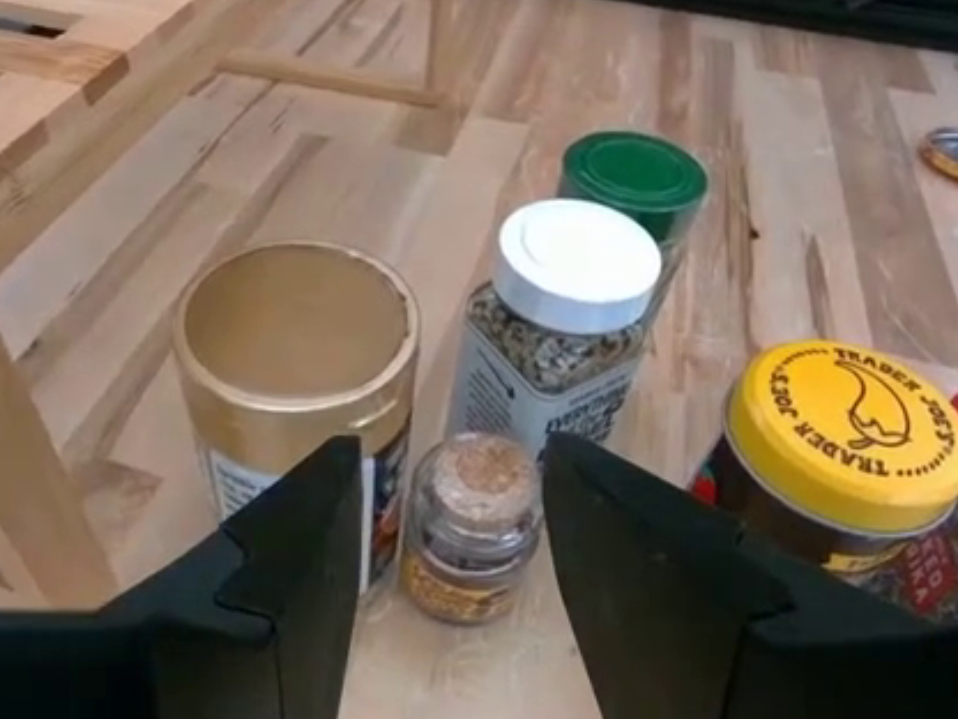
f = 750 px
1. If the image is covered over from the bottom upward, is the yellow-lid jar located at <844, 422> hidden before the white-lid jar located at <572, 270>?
yes
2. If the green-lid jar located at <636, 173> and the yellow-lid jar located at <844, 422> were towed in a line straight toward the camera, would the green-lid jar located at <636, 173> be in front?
no
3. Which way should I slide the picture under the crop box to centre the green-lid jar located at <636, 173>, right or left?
left
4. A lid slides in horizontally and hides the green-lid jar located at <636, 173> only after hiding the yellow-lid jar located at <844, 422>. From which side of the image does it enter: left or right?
right
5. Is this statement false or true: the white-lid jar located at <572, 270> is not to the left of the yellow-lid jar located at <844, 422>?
false
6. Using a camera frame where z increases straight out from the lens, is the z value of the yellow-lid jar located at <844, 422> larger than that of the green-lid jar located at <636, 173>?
no
